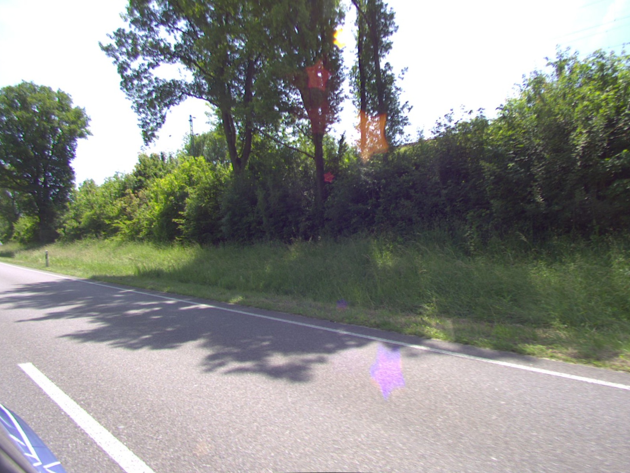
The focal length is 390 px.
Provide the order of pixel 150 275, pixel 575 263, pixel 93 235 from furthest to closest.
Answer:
pixel 93 235
pixel 150 275
pixel 575 263

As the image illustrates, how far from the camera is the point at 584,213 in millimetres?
10715

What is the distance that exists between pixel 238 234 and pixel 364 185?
929 cm

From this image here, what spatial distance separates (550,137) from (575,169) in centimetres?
164

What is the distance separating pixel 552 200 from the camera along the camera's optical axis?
10716 millimetres

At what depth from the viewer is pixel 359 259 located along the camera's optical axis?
12.4 meters

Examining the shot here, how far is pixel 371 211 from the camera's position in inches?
602

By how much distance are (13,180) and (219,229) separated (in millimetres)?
48814

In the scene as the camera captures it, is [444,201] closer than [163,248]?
Yes

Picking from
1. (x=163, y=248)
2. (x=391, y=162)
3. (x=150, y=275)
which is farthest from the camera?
(x=163, y=248)

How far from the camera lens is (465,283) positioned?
901 centimetres

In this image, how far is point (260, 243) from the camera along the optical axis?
20.6 metres

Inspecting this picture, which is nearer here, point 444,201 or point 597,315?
point 597,315

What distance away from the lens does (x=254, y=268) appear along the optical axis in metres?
14.7

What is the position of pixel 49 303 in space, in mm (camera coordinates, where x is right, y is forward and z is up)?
(-6759, 10303, -1649)

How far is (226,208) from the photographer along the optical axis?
73.6ft

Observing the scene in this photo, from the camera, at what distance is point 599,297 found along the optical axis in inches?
282

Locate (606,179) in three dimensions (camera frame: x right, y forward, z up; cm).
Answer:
(748, 977, 143)

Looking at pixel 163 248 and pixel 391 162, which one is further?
pixel 163 248

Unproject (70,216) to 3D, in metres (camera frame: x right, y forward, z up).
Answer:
(-30.00, 49.61, 2.39)

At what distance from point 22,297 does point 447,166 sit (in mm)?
13687

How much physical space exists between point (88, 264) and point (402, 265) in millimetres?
20228

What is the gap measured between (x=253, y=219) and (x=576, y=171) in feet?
48.1
